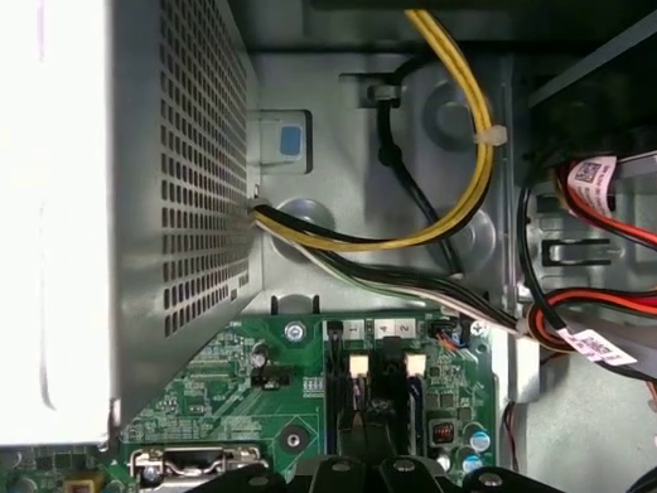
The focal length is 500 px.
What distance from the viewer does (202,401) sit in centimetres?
20.0

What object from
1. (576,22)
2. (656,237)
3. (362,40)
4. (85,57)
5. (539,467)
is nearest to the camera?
(85,57)

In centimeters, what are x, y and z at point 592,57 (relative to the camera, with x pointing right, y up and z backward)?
(8.4, 6.0, -15.5)

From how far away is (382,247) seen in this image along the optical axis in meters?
0.16

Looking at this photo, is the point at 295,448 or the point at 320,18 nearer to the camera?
the point at 320,18

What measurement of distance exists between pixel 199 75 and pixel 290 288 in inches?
4.71

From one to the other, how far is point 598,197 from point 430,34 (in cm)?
6.7

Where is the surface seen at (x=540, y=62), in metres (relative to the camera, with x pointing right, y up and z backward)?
(0.088, 0.077, -0.204)

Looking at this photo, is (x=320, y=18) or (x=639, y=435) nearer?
(x=320, y=18)

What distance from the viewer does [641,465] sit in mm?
223

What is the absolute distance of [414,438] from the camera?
0.19 m

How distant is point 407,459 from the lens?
0.12m

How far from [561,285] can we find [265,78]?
0.15m

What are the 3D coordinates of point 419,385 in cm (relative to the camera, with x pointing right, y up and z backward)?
(3.4, -5.2, -18.9)

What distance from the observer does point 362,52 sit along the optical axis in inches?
8.21

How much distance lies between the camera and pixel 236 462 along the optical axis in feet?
0.65

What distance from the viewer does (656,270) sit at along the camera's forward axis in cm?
20.7

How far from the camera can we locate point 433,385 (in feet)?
0.66

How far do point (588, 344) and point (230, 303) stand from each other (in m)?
0.09

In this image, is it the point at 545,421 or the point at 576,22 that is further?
the point at 545,421

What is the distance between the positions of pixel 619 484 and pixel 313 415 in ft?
0.47

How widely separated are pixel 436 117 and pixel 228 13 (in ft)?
0.35

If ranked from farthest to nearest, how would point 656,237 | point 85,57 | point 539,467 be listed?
point 539,467
point 656,237
point 85,57
